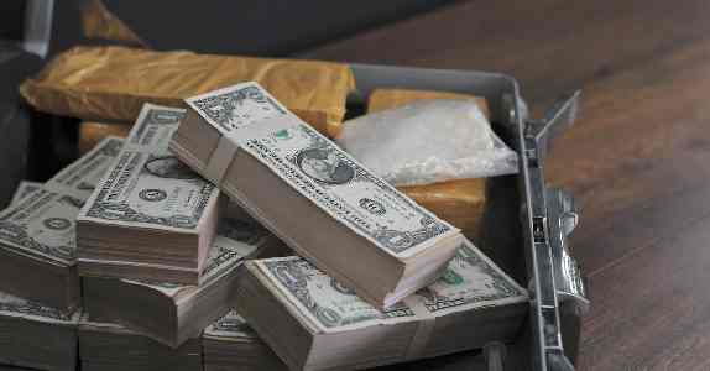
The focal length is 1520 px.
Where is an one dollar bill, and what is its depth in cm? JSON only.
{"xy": [322, 170], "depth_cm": 74.8}
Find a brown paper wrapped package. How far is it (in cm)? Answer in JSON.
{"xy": [181, 79], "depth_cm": 86.0}
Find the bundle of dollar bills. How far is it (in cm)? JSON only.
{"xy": [313, 194], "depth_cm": 72.5}
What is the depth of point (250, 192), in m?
0.74
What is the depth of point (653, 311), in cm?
83.7
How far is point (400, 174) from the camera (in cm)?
79.7
